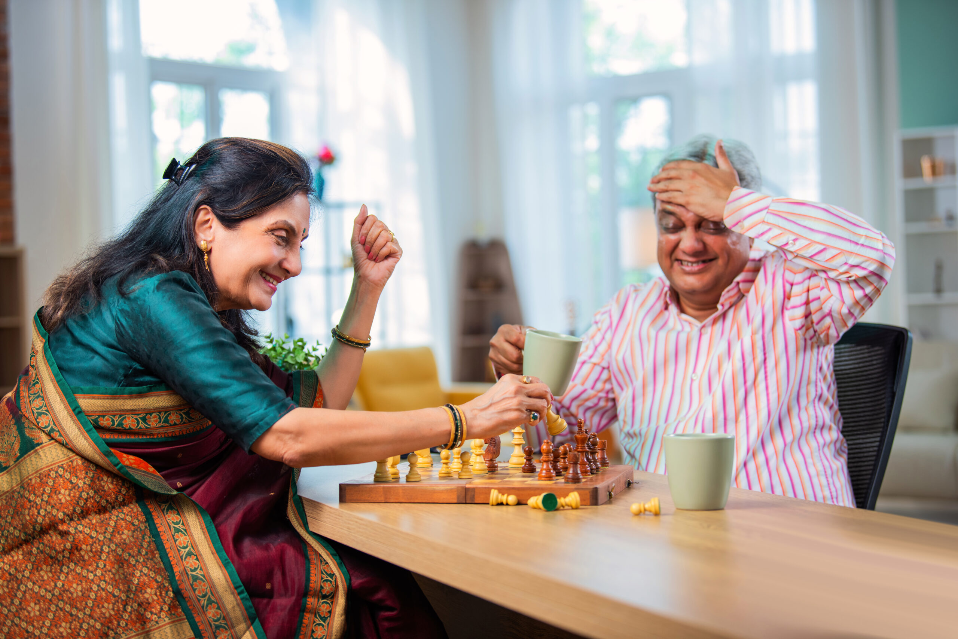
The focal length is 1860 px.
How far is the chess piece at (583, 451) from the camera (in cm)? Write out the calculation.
Opposite edges: (580, 418), (584, 476)
Actual size: about 8.1 cm
Size in pixels = sqrt((584 - 580)^2 + (476 - 418)^2) = 58 px
Depth = focal length * actual size / size in pixels = 1860 * 8.1 / 58 = 259.8 cm
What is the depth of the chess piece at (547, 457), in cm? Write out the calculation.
Opposite edges: (546, 439), (546, 480)
Actual size: about 5.6 cm
Size in pixels = 480 - 439 = 41 px
Depth = focal length * actual size / size in pixels = 1860 * 5.6 / 41 = 254.0 cm
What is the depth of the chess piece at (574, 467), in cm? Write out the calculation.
Opposite edges: (573, 451), (573, 483)
Actual size: about 4.3 cm
Size in pixels = 483 - 451 = 32 px
Depth = focal length * actual size / size in pixels = 1860 * 4.3 / 32 = 249.9 cm
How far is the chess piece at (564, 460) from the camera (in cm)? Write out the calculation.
Opposite edges: (566, 443), (563, 475)
Actual size: about 4.6 cm
Size in pixels = sqrt((566 - 563)^2 + (475 - 443)^2) = 32 px
Depth = focal length * actual size / size in pixels = 1860 * 4.6 / 32 = 267.4 cm
